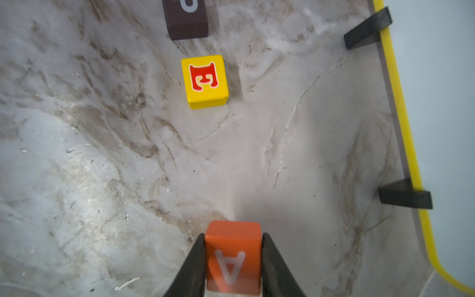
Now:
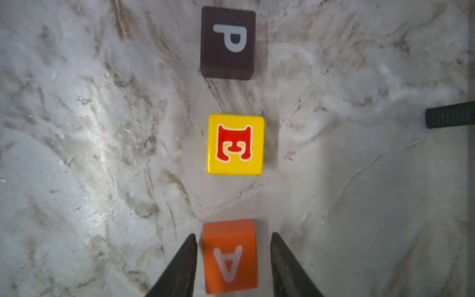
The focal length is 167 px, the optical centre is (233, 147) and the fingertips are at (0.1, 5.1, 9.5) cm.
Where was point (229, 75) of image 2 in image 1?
[191, 34]
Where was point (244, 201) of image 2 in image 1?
[223, 129]
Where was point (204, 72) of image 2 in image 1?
[172, 35]
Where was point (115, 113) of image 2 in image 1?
[106, 80]
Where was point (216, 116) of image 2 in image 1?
[186, 59]
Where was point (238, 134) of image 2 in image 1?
[205, 69]
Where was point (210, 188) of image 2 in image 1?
[195, 124]
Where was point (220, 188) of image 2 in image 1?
[203, 123]
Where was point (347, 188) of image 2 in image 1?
[299, 104]
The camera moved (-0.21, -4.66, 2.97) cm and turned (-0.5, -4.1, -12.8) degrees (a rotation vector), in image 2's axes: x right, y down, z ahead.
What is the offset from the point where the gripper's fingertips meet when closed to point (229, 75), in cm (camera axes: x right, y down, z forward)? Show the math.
Same point in image 1: (191, 34)
Lens distortion: small, but non-square pixels can throw off triangulation
Depth ≈ 9.7 cm
Right of the camera ≈ -0.3 cm
Down from the camera ≈ -3.9 cm
Offset = (right, down, depth) - fingertips = (-0.3, -3.9, 9.7) - (0.1, 5.1, 9.5) = (-0.4, -9.0, 0.2) cm
Between the fingers? no
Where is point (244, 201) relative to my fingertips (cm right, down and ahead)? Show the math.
Same point in image 1: (223, 129)
Lens distortion: small
Corrected for the turn = (223, 129) rotated by (0.5, 4.1, 12.8) degrees = (239, 127)
Shift in y = 127 - 201 = -74 px
Pixels from centre = 127 - 147 = -20 px
Depth = (focal length · move down - pixels from centre · move ahead) / shift = (167 · (-4.66) - (-20) · 2.97) / (-74) = (-778.22 - (-59.4)) / (-74) = -718.82 / (-74) = 9.7 cm
Right of the camera = (x - centre x) · depth / focal length = (244 - 233) · 9.7 / 167 = 0.6 cm
Down from the camera = (y - centre y) · depth / focal length = (201 - 147) · 9.7 / 167 = 3.1 cm
Offset = (right, down, depth) - fingertips = (0.6, 3.1, 9.7) - (0.1, 5.1, 9.5) = (0.5, -2.0, 0.2) cm
Between the fingers? no
